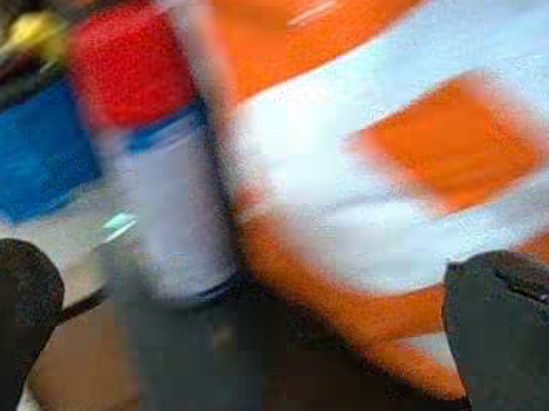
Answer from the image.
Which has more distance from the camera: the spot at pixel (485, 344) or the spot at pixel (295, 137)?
The spot at pixel (295, 137)

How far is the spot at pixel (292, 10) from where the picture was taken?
About 233 mm

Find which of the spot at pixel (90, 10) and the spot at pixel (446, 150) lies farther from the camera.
The spot at pixel (90, 10)

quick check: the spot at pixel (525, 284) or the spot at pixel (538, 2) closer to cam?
The spot at pixel (525, 284)

